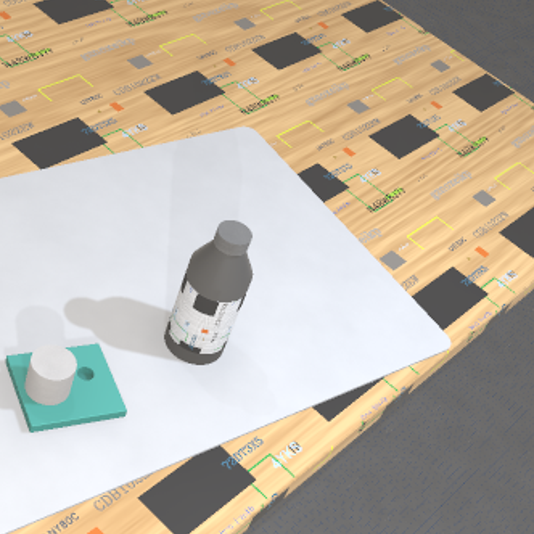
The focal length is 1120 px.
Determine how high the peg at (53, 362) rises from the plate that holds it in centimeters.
3cm
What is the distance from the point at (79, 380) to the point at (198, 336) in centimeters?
11cm
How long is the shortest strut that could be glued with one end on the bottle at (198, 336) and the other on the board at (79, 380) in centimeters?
6cm
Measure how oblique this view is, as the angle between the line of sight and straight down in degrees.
49°
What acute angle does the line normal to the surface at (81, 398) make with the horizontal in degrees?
90°
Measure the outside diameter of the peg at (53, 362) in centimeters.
4cm
